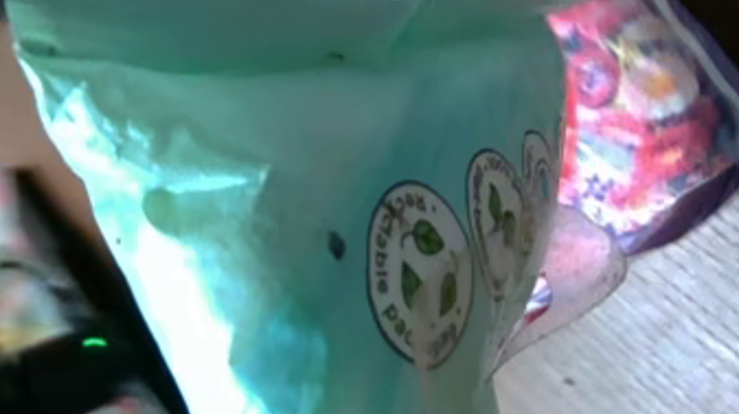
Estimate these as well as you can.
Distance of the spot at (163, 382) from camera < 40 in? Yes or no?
yes
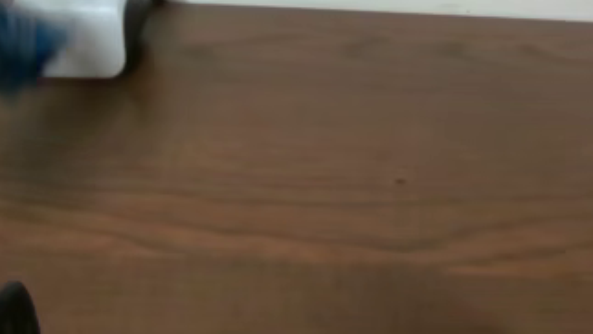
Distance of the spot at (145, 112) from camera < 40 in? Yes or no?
yes
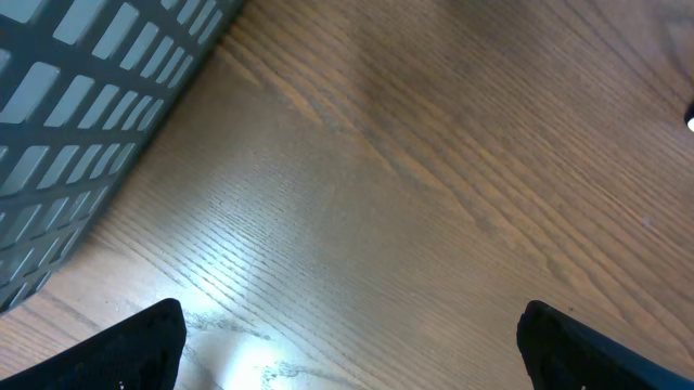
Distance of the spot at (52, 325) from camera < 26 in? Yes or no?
yes
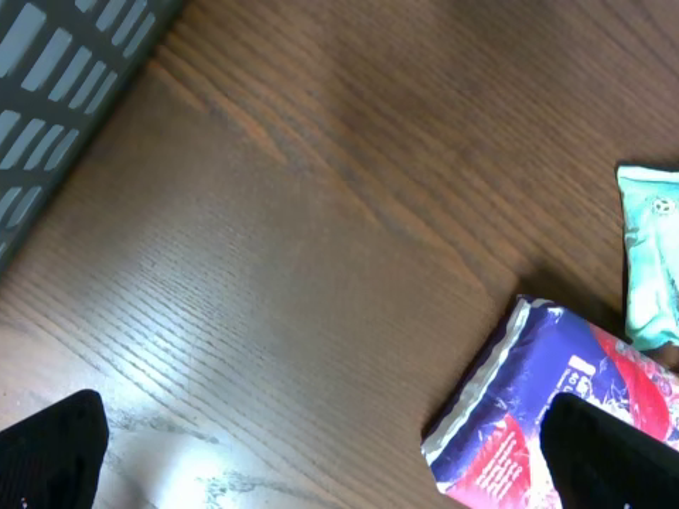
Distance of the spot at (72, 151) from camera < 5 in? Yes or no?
no
